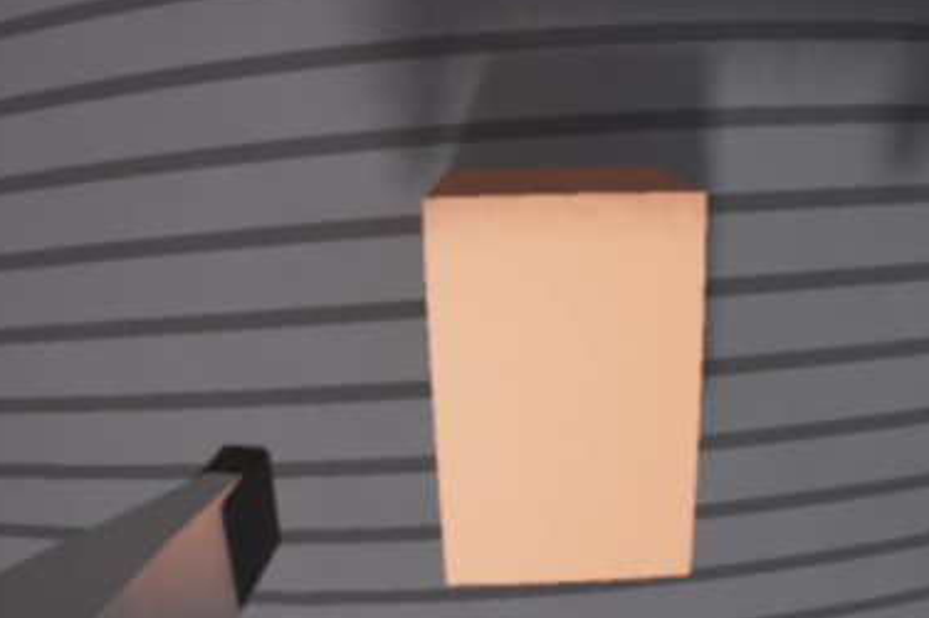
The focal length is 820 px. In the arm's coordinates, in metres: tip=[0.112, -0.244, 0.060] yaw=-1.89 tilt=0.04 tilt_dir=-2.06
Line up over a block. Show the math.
Block: pixel (564, 369)
Spot straight below the gripper: (594, 405)
Error right in the image ~ -0.005 m
Error up in the image ~ 0.007 m
Image right, in the arm's axes = (cos(yaw), sin(yaw)) = (cos(-1.89), sin(-1.89)) = (-0.314, -0.949)
Image up, in the arm's axes = (-sin(yaw), cos(yaw)) = (0.949, -0.314)
Move = error right * image right + error up * image up = -0.005 * (-0.314, -0.949) + 0.007 * (0.949, -0.314) = (0.008, 0.003) m
New position = tip + move = (0.112, -0.244) + (0.008, 0.003) = (0.120, -0.241) m
Length of the move = sqrt(0.008**2 + 0.003**2) = 0.009 m
Lined up before moving (within 0.02 m)? 0.009 < 0.02, so yes
